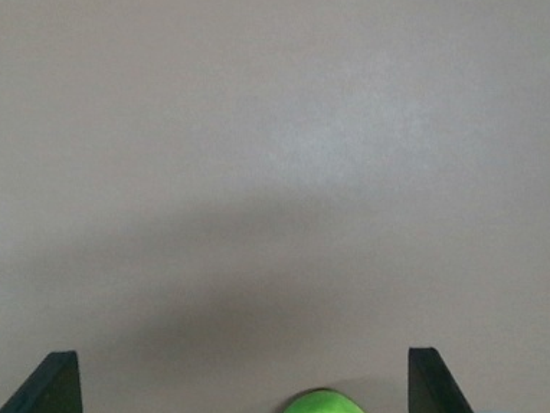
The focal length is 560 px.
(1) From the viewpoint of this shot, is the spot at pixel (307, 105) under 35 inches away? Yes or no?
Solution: Yes.
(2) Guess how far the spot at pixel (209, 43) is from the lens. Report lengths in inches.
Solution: Approx. 17.6 inches.
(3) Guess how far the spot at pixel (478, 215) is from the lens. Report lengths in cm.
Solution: Approx. 44.8 centimetres.
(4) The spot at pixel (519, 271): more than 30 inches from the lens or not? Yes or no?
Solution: No.
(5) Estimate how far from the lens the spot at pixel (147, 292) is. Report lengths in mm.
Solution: Approx. 461 millimetres.
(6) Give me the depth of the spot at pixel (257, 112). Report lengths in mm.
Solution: Approx. 449 millimetres.
